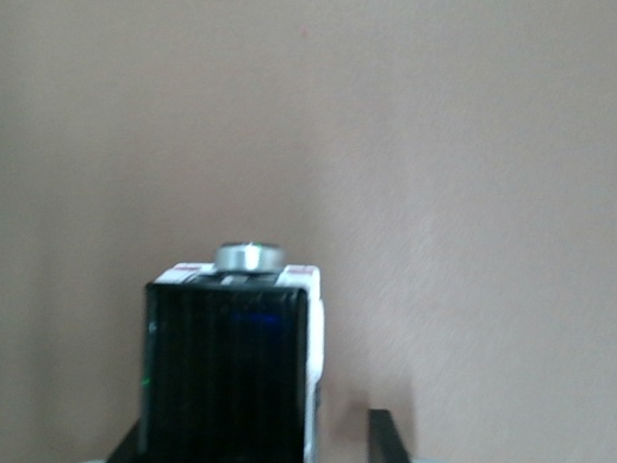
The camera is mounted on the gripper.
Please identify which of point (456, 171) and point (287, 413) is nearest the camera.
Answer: point (287, 413)
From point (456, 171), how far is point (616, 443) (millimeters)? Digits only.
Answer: 107
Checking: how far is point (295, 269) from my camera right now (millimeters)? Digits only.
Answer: 155
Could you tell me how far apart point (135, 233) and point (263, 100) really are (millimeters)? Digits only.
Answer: 66
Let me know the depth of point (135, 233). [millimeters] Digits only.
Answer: 161
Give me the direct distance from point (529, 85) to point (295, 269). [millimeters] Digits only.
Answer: 106
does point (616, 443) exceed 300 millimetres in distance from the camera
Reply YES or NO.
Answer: NO
